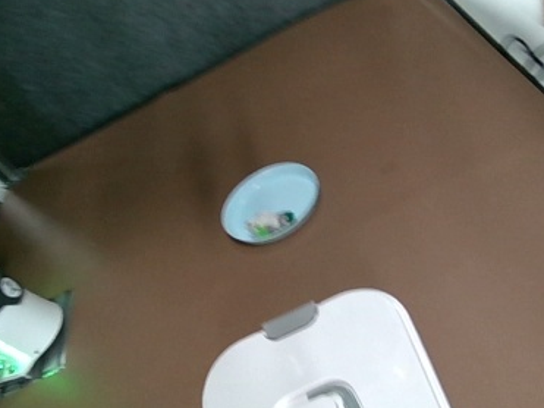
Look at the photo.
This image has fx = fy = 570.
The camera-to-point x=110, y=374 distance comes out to 921 mm.
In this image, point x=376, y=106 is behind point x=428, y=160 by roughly 177 mm.
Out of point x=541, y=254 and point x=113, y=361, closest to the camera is point x=541, y=254.
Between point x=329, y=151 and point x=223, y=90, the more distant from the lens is point x=223, y=90.
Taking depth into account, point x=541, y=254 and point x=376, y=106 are 500 mm apart.
